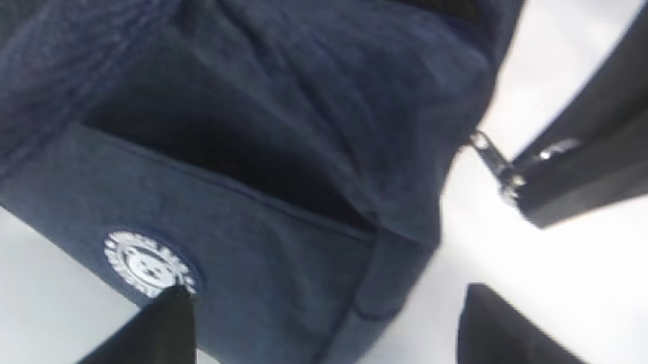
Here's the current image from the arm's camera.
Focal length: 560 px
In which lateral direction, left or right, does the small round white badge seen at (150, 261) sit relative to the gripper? left
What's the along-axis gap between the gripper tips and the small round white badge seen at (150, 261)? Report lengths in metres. 0.060
